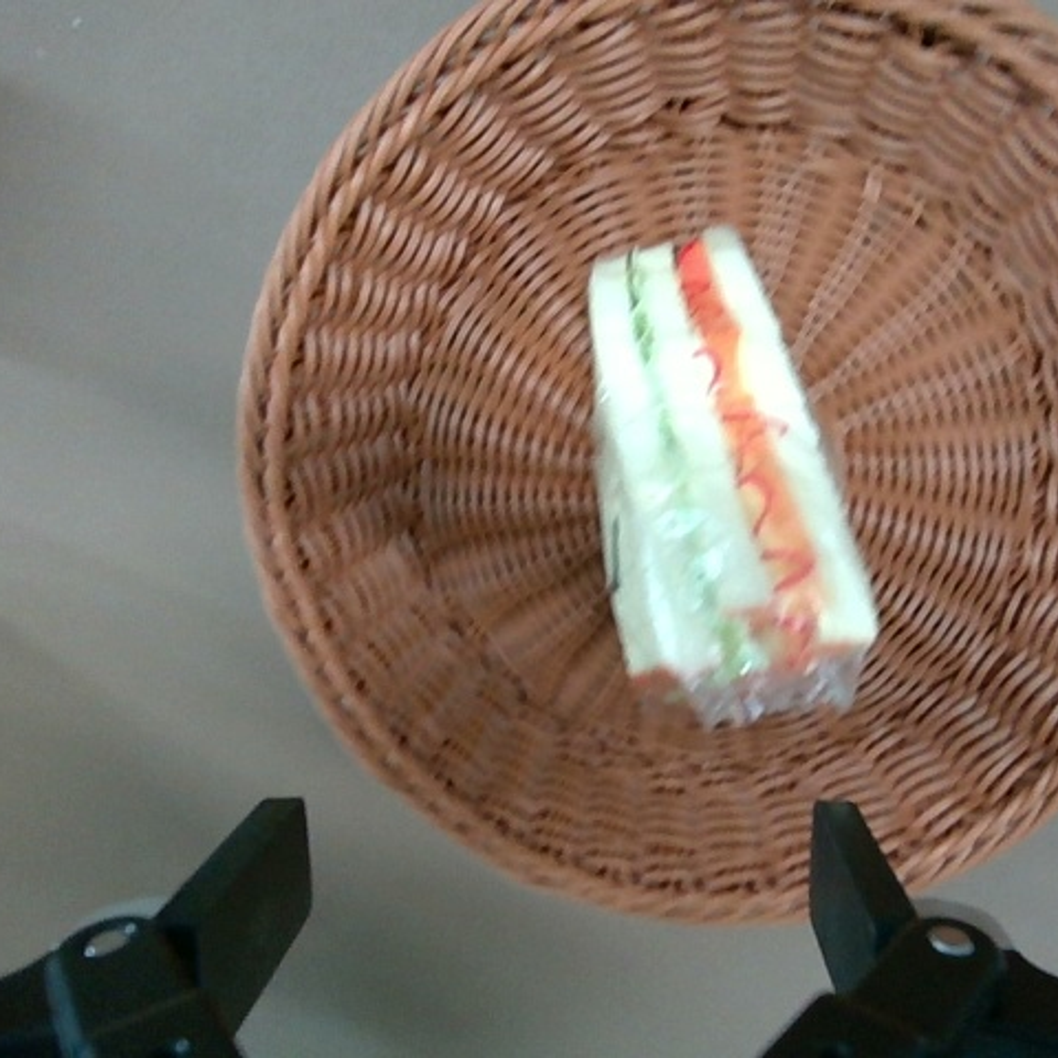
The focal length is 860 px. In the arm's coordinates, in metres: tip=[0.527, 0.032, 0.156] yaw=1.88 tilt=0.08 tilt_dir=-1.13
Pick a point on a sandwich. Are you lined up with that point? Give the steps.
Sandwich: pixel (724, 483)
Spot straight below the gripper: (623, 618)
Offset right in the image ≈ 0.031 m
Offset up in the image ≈ 0.058 m
Image right, in the arm's axes = (cos(yaw), sin(yaw)) = (cos(1.88), sin(1.88)) = (-0.304, 0.953)
Image up, in the arm's axes = (-sin(yaw), cos(yaw)) = (-0.953, -0.304)
Move = offset right × image right + offset up × image up = 0.031 × (-0.304, 0.953) + 0.058 × (-0.953, -0.304) = (-0.065, 0.012) m
Target = tip + move = (0.527, 0.032) + (-0.065, 0.012) = (0.462, 0.044) m
Distance to move = √((-0.065)² + 0.012²) = 0.066 m
Lined up (within 0.02 m)? 0.066 ≥ 0.02, so no
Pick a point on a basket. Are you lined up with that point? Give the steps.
Basket: pixel (402, 439)
Spot straight below the gripper: (623, 618)
Offset right in the image ≈ -0.076 m
Offset up in the image ≈ 0.063 m
Image right, in the arm's axes = (cos(yaw), sin(yaw)) = (cos(1.88), sin(1.88)) = (-0.304, 0.953)
Image up, in the arm's axes = (-sin(yaw), cos(yaw)) = (-0.953, -0.304)
Move = offset right × image right + offset up × image up = -0.076 × (-0.304, 0.953) + 0.063 × (-0.953, -0.304) = (-0.037, -0.092) m
Target = tip + move = (0.527, 0.032) + (-0.037, -0.092) = (0.490, -0.060) m
Distance to move = √((-0.037)² + (-0.092)²) = 0.099 m
Lined up (within 0.02 m)? 0.099 ≥ 0.02, so no
